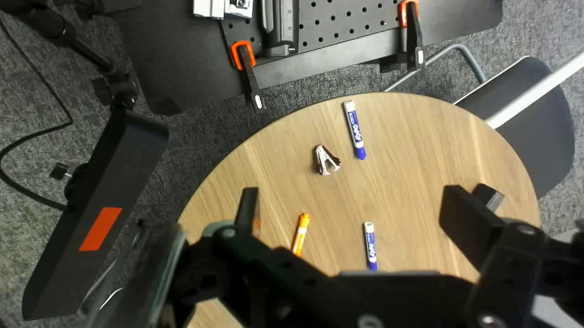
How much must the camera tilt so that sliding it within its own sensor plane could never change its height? ~19 deg
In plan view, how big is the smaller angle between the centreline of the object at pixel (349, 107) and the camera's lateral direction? ~76 deg
